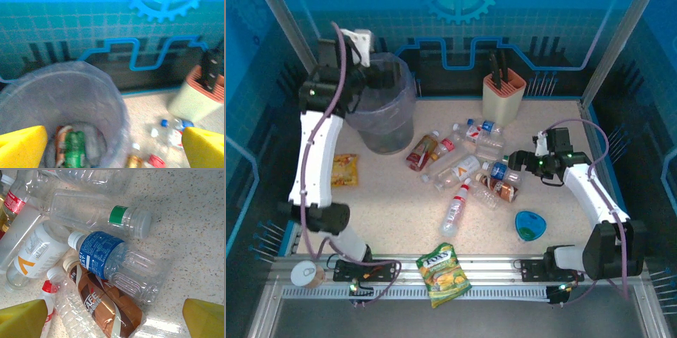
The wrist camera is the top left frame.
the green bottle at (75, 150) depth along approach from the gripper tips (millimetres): 213
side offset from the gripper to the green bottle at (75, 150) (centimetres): 12.1 to the left
